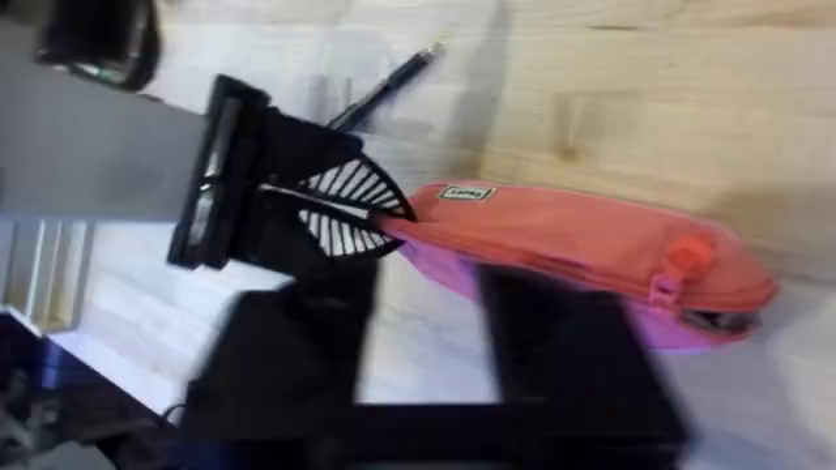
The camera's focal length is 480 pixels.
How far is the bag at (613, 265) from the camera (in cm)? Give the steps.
True size ≈ 18.6 cm
Endpoints: (417, 213), (763, 306)
Apparent size = sqrt((763 - 417)^2 + (306 - 213)^2) = 358 px
Depth = focal length * true size / apparent size = 480 * 18.6 / 358 = 24.9 cm
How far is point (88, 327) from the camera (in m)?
0.642
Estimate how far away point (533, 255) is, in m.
0.240
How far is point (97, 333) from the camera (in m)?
0.630
